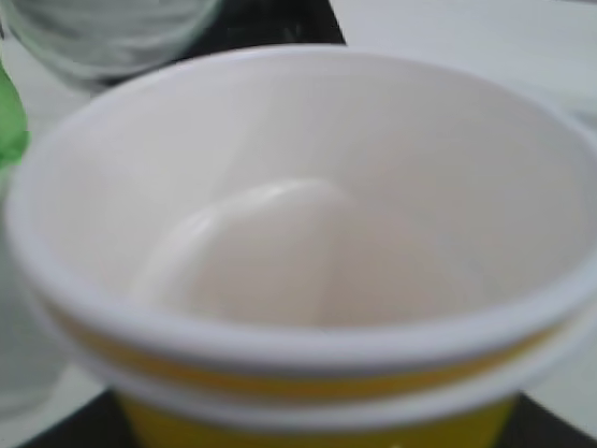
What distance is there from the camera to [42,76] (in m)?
0.358

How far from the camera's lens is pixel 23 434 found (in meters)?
0.155

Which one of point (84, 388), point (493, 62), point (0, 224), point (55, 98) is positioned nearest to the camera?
point (84, 388)

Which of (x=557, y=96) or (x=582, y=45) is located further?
(x=582, y=45)

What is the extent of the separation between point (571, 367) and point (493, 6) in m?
0.427

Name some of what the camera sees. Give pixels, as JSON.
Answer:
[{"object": "clear bottle", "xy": [110, 8]}, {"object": "yellow cup", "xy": [318, 280]}]

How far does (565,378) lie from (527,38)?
0.346 m

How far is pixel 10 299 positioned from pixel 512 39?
408mm

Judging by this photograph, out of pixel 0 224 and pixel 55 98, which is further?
pixel 55 98

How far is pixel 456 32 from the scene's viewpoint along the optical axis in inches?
17.51

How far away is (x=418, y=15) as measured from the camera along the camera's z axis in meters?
0.481

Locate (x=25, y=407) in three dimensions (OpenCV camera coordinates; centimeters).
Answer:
(-8.2, 5.5, 16.2)

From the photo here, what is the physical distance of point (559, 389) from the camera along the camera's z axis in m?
0.171

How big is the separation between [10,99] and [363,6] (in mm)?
346

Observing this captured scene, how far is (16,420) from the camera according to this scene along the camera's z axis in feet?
0.519

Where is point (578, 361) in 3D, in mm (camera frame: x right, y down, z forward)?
(93, 45, 180)

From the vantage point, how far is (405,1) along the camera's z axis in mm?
514

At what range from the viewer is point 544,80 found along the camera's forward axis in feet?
1.205
